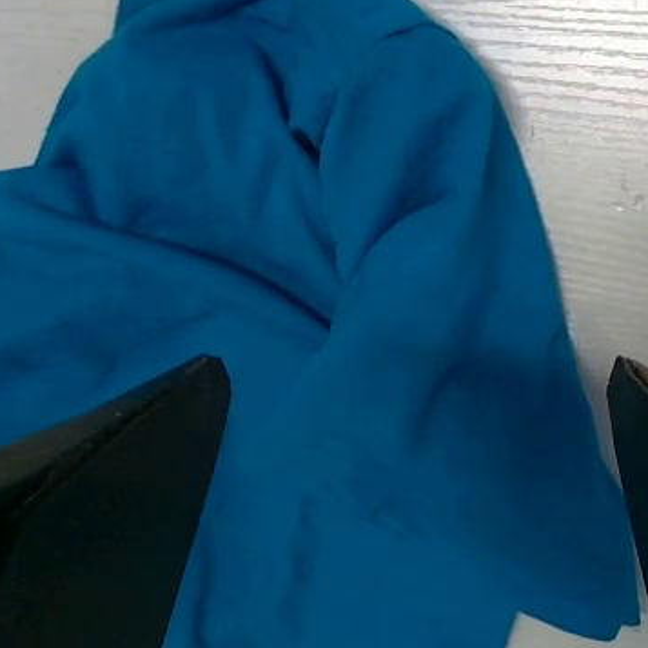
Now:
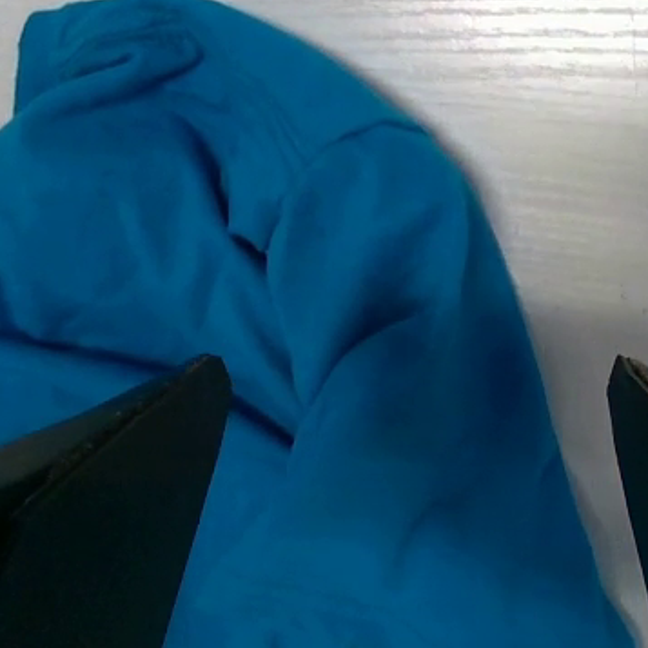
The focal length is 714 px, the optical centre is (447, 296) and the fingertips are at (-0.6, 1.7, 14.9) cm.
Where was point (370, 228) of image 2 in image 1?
[408, 116]
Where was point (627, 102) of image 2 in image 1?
[626, 18]
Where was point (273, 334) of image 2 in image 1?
[320, 222]
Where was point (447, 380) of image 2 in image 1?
[468, 258]
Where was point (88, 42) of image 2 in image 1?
out of view
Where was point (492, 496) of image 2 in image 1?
[504, 366]
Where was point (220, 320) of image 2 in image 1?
[276, 210]
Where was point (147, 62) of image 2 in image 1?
out of view
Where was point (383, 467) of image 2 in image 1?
[410, 339]
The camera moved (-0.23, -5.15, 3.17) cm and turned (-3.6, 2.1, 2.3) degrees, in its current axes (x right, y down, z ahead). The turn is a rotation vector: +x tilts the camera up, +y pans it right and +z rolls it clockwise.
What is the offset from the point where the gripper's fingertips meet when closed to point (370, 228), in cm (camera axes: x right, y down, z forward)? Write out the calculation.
Match in image 1: (408, 116)
Lens distortion: small
Without the rotation = (408, 116) rotated by (3.6, -2.1, -2.3) degrees = (372, 69)
Parallax in y = 69 - 228 = -159 px
Pixels from centre = 69 - 296 = -227 px
Depth = (focal length × move down - pixels from centre × move ahead) / parallax = (714 × (-5.15) - (-227) × 3.17) / (-159) = (-3677.1 - (-719.59)) / (-159) = -2957.51 / (-159) = 18.6 cm
Right of the camera = (x - centre x) × depth / focal length = (370 - 447) × 18.6 / 714 = -2.0 cm
Down from the camera = (y - centre y) × depth / focal length = (228 - 296) × 18.6 / 714 = -1.8 cm
From the fingertips = (right, down, depth) - fingertips = (-2.0, -1.8, 18.6) - (-0.6, 1.7, 14.9) = (-1.4, -3.5, 3.7) cm
Between the fingers? no
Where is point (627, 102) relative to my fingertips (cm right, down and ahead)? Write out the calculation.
Match in image 1: (626, 18)
Lens distortion: small
Without the rotation = (626, 18) rotated by (3.6, -2.1, -2.3) degrees = (591, -39)
Parallax in y = -39 - 102 = -141 px
Pixels from centre = -39 - 296 = -335 px
Depth = (focal length × move down - pixels from centre × move ahead) / parallax = (714 × (-5.15) - (-335) × 3.17) / (-141) = (-3677.1 - (-1061.95)) / (-141) = -2615.15 / (-141) = 18.5 cm
Right of the camera = (x - centre x) × depth / focal length = (627 - 447) × 18.5 / 714 = 4.7 cm
Down from the camera = (y - centre y) × depth / focal length = (102 - 296) × 18.5 / 714 = -5.0 cm
From the fingertips = (right, down, depth) - fingertips = (4.7, -5.0, 18.5) - (-0.6, 1.7, 14.9) = (5.3, -6.7, 3.6) cm
Between the fingers? no
